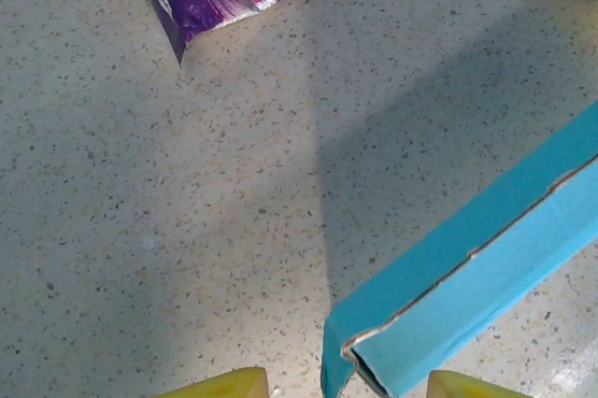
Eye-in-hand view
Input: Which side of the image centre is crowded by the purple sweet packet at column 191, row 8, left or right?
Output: left
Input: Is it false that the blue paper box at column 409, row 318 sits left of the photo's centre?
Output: yes
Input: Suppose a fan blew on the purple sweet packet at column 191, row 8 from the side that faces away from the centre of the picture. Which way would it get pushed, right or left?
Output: right
